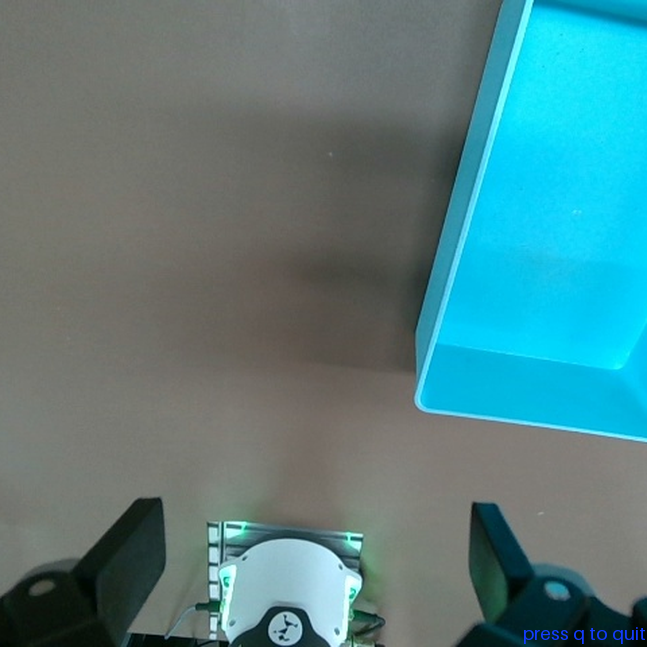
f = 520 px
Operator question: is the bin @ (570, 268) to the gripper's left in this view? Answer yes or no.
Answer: No.
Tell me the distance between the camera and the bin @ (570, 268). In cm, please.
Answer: 48.2
